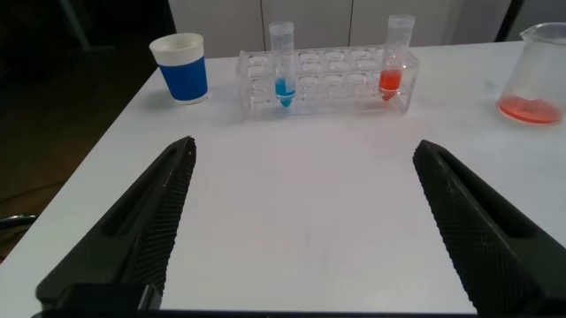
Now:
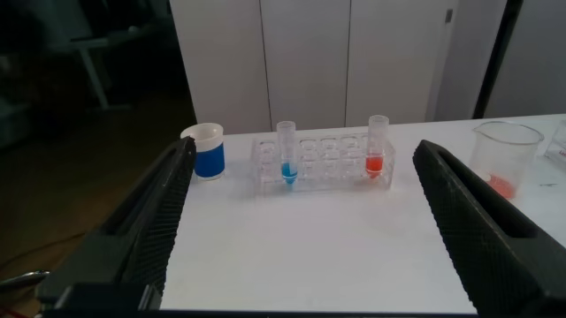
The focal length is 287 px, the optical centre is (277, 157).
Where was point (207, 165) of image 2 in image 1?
[185, 84]
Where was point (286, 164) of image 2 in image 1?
[282, 80]
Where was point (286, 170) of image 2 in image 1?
[282, 87]
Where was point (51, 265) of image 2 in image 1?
[36, 210]
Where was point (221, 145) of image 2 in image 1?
[202, 60]
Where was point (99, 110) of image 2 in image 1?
[80, 52]
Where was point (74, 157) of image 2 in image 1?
[56, 101]
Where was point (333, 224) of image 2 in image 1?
[338, 151]
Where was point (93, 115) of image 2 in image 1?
[73, 57]
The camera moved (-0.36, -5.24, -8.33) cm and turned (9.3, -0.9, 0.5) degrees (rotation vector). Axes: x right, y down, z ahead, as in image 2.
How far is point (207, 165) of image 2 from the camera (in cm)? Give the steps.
In image 1: (185, 84)
Lens distortion: small
Corrected for the turn = (185, 84) rotated by (-9.3, 0.9, -0.5) degrees = (192, 133)
Parallax in y = 133 − 165 = -32 px
Pixels from centre = 133 − 157 = -24 px
Depth = (focal length × move down − pixels from centre × move ahead) / parallax = (287 × (-5.24) − (-24) × (-8.33)) / (-32) = (-1503.88 − 199.92) / (-32) = -1703.8 / (-32) = 53.2 cm
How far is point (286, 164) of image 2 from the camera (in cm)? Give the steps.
In image 1: (282, 80)
Lens distortion: small
Corrected for the turn = (282, 80) rotated by (-9.3, 0.9, -0.5) degrees = (286, 128)
Parallax in y = 128 − 164 = -36 px
Pixels from centre = 128 − 157 = -29 px
Depth = (focal length × move down − pixels from centre × move ahead) / parallax = (287 × (-5.24) − (-29) × (-8.33)) / (-36) = (-1503.88 − 241.57) / (-36) = -1745.45 / (-36) = 48.5 cm
